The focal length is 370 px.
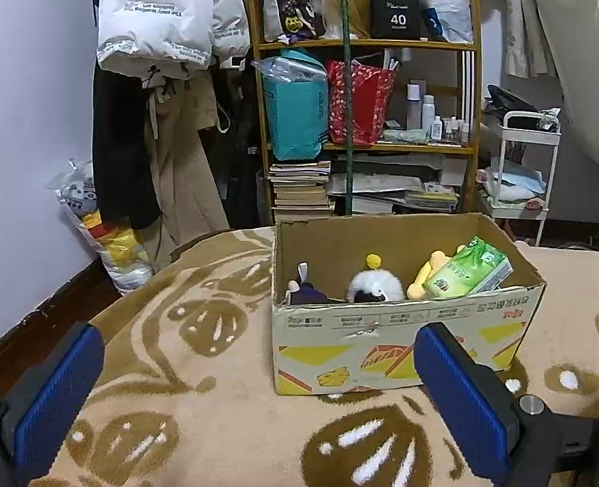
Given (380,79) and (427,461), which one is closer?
(427,461)

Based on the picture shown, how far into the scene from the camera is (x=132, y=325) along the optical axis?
1.465ft

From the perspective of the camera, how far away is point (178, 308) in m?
0.465

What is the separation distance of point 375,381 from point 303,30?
1.022 m

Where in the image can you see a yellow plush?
(428, 273)

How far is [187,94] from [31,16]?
58.8cm

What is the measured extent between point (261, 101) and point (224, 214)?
1.242 ft

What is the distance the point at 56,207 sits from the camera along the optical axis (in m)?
1.003

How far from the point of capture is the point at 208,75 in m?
1.058

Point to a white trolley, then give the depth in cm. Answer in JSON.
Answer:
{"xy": [521, 175], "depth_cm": 101.5}

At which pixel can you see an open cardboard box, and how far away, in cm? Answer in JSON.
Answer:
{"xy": [402, 344], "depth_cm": 29.5}

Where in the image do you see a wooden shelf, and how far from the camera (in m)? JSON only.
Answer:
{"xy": [415, 149], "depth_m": 1.087}

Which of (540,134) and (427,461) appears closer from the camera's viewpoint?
(427,461)

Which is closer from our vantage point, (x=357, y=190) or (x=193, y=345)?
(x=193, y=345)

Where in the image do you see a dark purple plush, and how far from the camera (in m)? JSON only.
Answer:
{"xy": [307, 293], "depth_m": 0.382}

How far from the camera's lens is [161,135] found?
1.002 metres

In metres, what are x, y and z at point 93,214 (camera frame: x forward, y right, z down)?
(1.003, -0.623, -0.083)

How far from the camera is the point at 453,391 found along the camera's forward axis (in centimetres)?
8.6

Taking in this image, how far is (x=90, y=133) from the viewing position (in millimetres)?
1083

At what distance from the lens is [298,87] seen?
0.988 m

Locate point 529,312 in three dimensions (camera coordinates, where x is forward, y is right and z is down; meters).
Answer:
(0.293, 0.214, 0.066)

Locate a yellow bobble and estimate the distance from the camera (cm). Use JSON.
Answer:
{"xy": [374, 261], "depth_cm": 40.6}

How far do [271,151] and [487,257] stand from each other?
0.941 metres
